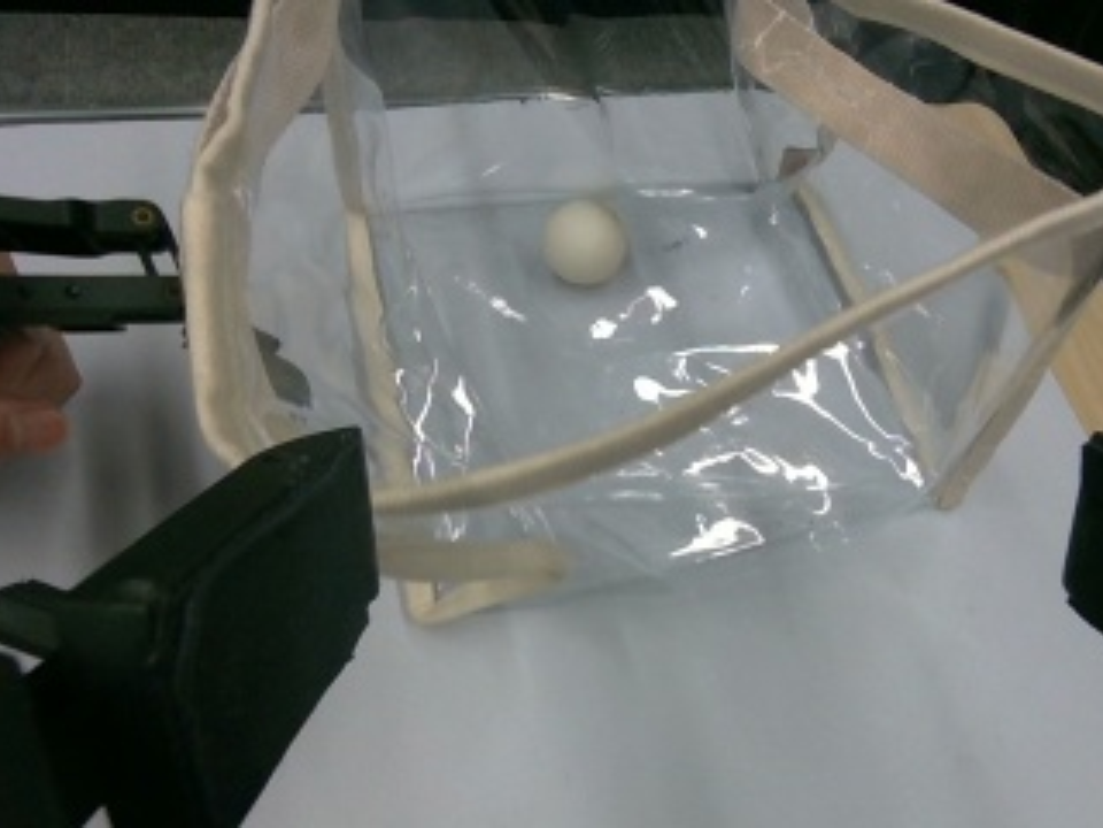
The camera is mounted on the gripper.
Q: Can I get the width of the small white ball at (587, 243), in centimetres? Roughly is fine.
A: 4 cm
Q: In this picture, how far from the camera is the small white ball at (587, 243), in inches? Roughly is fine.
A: 15 in
